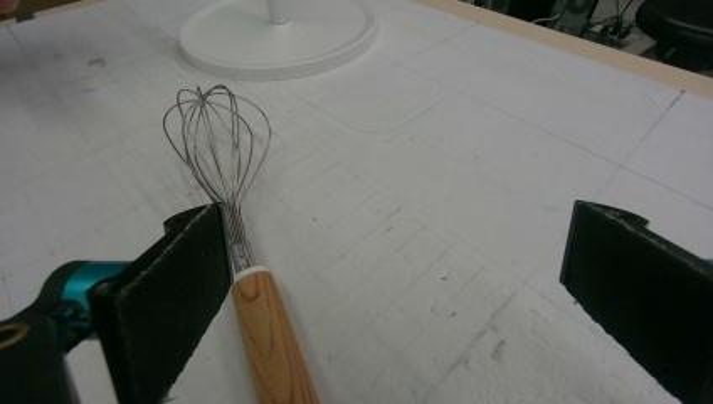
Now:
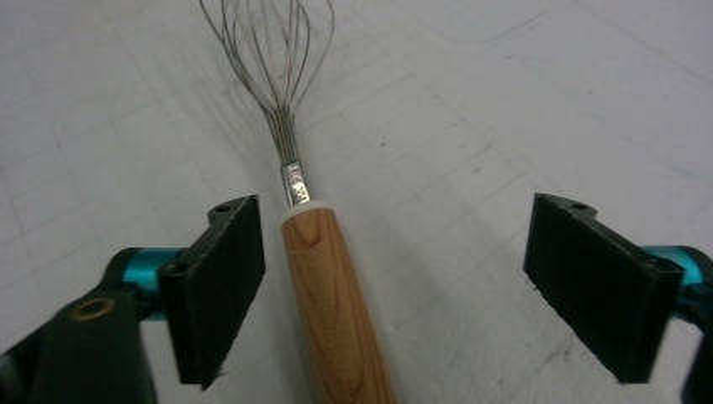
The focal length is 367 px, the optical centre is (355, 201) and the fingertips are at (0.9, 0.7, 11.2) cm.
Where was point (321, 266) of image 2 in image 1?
[259, 314]
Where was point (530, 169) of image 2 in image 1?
[432, 222]
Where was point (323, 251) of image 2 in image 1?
[261, 303]
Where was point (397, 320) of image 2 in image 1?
[329, 355]
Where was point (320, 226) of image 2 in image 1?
[258, 284]
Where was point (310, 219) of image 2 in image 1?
[251, 281]
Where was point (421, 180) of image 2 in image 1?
[345, 243]
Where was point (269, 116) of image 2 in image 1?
[223, 209]
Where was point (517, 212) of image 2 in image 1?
[422, 257]
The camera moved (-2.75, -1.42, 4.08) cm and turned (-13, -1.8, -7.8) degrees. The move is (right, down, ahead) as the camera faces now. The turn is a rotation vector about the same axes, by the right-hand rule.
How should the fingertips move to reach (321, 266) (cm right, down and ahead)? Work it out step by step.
In image 1: (259, 314)
Lens distortion: small
Corrected for the turn = (259, 314) rotated by (13, 1.8, 7.8) degrees = (266, 215)
Parallax in x = 266 − 321 = -55 px
Pixels from centre = 266 − 355 = -89 px
Depth = (focal length × move right − pixels from centre × move ahead) / parallax = (367 × (-2.75) − (-89) × 4.08) / (-55) = (-1009.25 − (-363.12)) / (-55) = -646.13 / (-55) = 11.7 cm
Right of the camera = (x − centre x) × depth / focal length = (321 − 355) × 11.7 / 367 = -1.1 cm
Down from the camera = (y − centre y) × depth / focal length = (266 − 201) × 11.7 / 367 = 2.1 cm
From the fingertips = (right, down, depth) − fingertips = (-1.1, 2.1, 11.7) − (0.9, 0.7, 11.2) = (-2.0, 1.4, 0.5) cm
If I closed now, would that point be between the fingertips? maybe
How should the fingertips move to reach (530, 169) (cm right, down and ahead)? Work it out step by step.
In image 1: (432, 222)
Lens distortion: small
Corrected for the turn = (432, 222) rotated by (13, 1.8, 7.8) degrees = (447, 150)
Parallax in x = 447 − 530 = -83 px
Pixels from centre = 447 − 355 = 92 px
Depth = (focal length × move right − pixels from centre × move ahead) / parallax = (367 × (-2.75) − 92 × 4.08) / (-83) = (-1009.25 − 375.36) / (-83) = -1384.61 / (-83) = 16.7 cm
Right of the camera = (x − centre x) × depth / focal length = (530 − 355) × 16.7 / 367 = 8.0 cm
Down from the camera = (y − centre y) × depth / focal length = (169 − 201) × 16.7 / 367 = -1.5 cm
From the fingertips = (right, down, depth) − fingertips = (8.0, -1.5, 16.7) − (0.9, 0.7, 11.2) = (7.1, -2.2, 5.5) cm
If I closed now, would that point be between the fingertips? no
